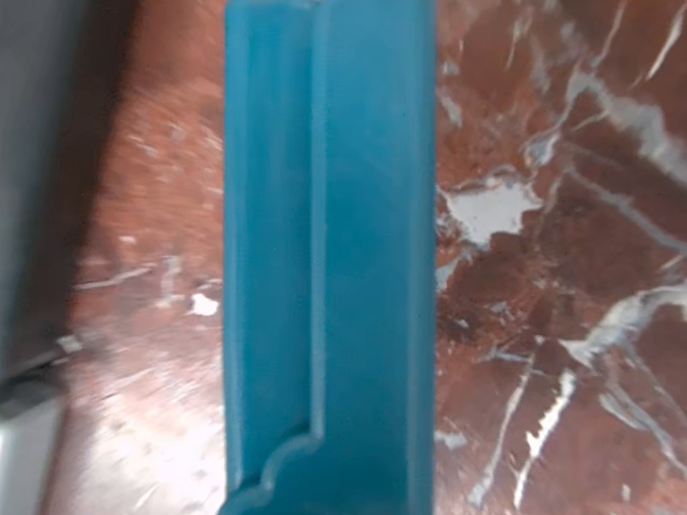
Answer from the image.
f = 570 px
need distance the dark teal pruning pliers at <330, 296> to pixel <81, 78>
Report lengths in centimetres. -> 9.5 cm
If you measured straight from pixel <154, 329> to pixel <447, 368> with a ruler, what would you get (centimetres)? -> 7.9 cm
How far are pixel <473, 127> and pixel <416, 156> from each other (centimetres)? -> 7.3 cm
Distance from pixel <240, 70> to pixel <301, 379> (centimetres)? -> 4.0 cm
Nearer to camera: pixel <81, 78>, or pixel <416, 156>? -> Pixel <416, 156>
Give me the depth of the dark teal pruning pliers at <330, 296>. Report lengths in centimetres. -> 7.4 cm
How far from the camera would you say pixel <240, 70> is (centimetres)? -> 7.7 cm
